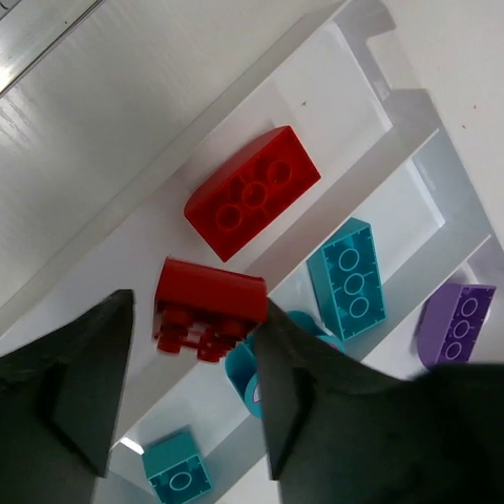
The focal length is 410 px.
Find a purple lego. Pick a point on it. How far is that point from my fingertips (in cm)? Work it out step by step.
Where the fingertips would meet: pixel (189, 302), depth ≈ 14.9 cm
Purple lego: pixel (455, 312), depth ≈ 26.6 cm
Ahead = object depth - fingertip depth = 26.6 - 14.9 = 11.7 cm
Right of the fingertips ≈ 16.8 cm
Down from the fingertips ≈ 2.0 cm
Total distance = sqrt(ahead^2 + right^2 + down^2) = sqrt(11.7^2 + 16.8^2 + 2.0^2) = 20.6 cm
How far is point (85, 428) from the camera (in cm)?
9.4
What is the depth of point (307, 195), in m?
0.224
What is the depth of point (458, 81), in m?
0.239
